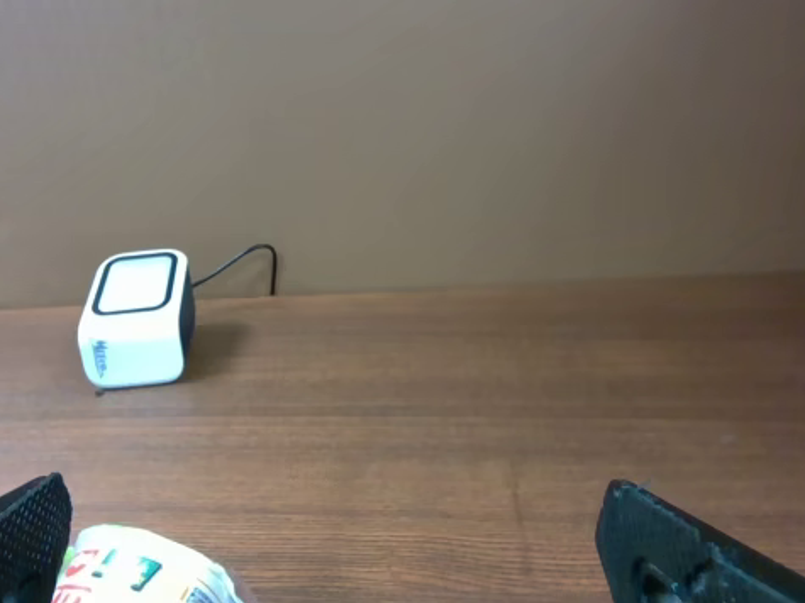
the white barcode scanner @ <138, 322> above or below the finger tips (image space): above
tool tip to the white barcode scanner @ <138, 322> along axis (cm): 34.9
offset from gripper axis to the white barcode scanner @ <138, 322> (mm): 171 left, 140 down
